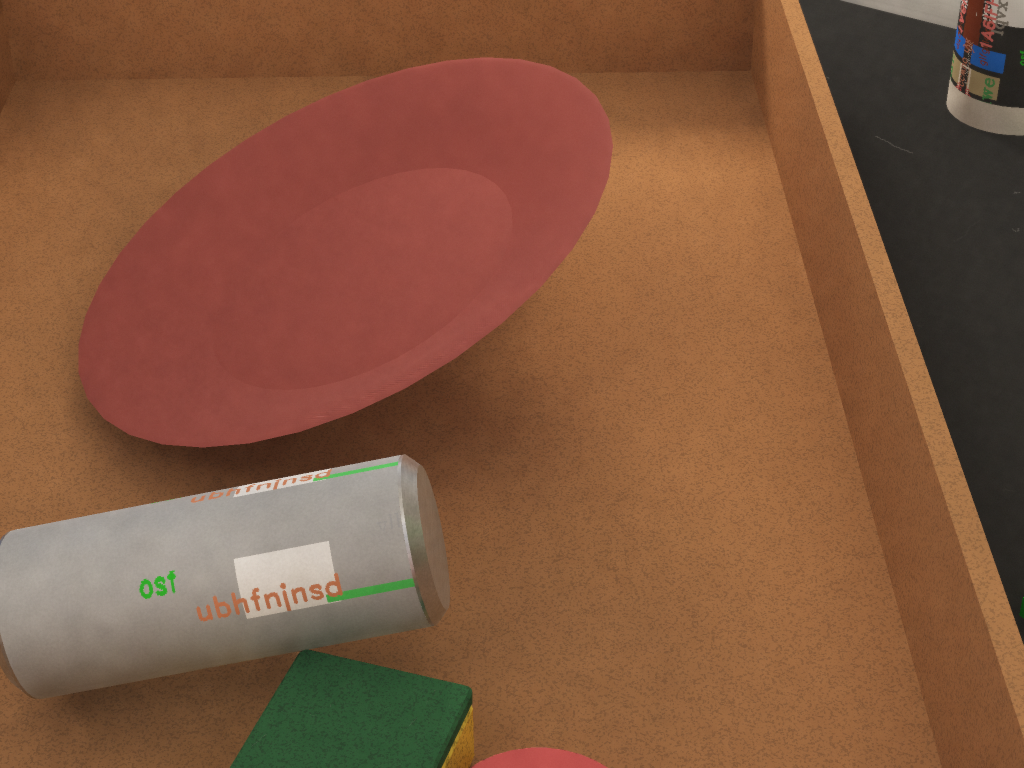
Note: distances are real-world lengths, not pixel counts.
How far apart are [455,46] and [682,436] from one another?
0.329 m

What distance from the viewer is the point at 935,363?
0.728 m

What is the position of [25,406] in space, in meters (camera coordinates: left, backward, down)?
(0.190, -0.705, 0.009)

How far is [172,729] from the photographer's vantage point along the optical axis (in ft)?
1.850

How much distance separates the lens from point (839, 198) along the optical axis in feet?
2.299

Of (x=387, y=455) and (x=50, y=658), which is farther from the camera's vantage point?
(x=387, y=455)

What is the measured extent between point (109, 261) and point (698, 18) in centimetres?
33.1

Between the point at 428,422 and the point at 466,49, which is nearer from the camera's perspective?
the point at 428,422

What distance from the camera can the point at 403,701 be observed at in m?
0.531

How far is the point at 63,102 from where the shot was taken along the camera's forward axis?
920 millimetres

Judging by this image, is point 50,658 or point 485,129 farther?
point 485,129

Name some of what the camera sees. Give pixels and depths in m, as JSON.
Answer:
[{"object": "can", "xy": [222, 578], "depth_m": 0.530}]

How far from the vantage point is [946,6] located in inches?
45.75

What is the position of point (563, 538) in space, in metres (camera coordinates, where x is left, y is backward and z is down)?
(-0.018, -0.637, 0.055)

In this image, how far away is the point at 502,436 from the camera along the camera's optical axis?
0.686 meters

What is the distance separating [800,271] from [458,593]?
0.250 m

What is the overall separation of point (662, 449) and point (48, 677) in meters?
0.247

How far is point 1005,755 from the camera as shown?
1.568 feet
